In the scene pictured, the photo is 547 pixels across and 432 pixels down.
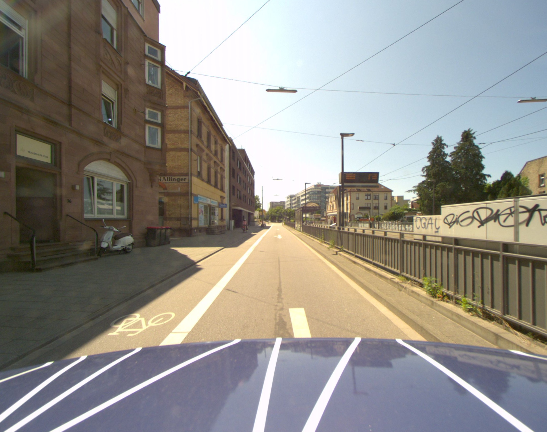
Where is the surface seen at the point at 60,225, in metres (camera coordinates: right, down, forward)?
(-7.04, 0.32, 7.90)

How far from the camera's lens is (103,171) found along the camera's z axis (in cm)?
1016

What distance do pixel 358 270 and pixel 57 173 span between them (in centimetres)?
999

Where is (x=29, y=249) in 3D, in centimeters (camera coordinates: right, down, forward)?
(-731, 103, 718)

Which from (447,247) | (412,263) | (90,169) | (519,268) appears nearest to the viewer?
(519,268)

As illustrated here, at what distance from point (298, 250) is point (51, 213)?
9.69m

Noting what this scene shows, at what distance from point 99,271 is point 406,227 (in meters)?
26.0

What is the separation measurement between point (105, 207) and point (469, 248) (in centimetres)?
1245

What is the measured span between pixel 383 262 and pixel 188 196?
1787 centimetres

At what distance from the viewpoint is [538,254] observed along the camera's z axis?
7.12 ft

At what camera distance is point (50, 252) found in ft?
24.4

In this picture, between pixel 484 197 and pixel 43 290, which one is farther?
pixel 484 197

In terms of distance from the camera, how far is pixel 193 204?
20.4 metres

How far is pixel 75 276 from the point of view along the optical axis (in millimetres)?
6524

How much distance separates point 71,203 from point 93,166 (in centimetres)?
199

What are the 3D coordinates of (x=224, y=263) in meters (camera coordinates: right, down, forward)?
(-1.91, 1.86, 9.11)

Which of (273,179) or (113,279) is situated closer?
(113,279)

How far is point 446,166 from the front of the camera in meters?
39.2

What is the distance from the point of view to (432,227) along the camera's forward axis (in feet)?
12.3

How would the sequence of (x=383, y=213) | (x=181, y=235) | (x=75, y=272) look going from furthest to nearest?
(x=383, y=213) > (x=181, y=235) > (x=75, y=272)

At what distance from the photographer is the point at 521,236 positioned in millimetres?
2352

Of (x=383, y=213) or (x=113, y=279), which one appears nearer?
(x=113, y=279)

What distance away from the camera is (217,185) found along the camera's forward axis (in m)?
28.8
